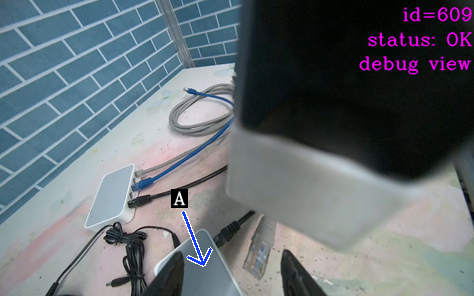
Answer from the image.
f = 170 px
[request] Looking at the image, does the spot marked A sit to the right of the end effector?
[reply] No.
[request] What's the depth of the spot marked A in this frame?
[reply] It's 0.176 m away.
